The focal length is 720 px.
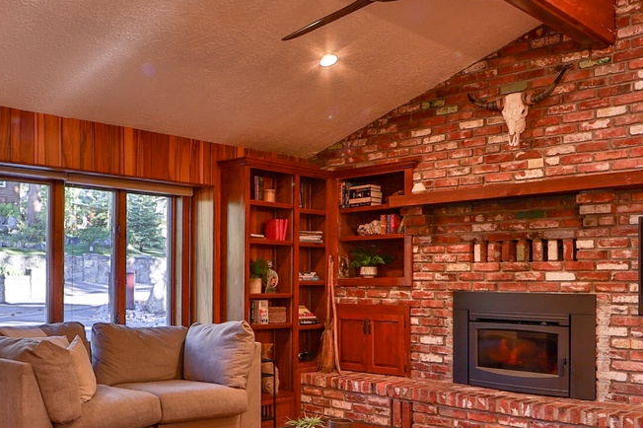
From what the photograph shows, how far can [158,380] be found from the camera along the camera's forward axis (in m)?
4.94

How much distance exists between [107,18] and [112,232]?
2.02 m

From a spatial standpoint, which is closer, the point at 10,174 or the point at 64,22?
the point at 64,22

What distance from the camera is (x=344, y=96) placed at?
20.2 ft

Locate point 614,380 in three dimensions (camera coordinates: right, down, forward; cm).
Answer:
(193, 116, 525)

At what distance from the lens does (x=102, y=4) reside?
4.12 meters

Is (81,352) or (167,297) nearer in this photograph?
(81,352)

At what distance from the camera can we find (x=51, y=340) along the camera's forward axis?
12.6 feet

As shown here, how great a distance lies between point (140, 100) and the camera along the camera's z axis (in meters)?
5.26

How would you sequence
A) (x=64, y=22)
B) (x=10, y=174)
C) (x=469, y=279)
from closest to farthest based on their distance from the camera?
(x=64, y=22) < (x=10, y=174) < (x=469, y=279)

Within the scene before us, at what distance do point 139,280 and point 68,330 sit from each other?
1286mm

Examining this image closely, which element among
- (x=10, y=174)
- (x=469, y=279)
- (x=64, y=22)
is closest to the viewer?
(x=64, y=22)

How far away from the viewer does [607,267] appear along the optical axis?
538cm

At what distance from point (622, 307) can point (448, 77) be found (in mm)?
2266

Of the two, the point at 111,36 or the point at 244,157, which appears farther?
the point at 244,157

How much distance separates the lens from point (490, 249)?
5891 mm

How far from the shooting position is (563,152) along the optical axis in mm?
5696

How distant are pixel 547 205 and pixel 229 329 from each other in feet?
8.28

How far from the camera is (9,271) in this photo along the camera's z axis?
4984mm

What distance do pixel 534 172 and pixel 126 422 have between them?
3.53 meters

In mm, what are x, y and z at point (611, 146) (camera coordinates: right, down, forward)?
(1925, -427, 5483)

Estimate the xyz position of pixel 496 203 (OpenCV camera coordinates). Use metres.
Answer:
(1.28, -0.05, 5.92)

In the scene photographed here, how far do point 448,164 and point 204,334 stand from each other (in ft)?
8.24
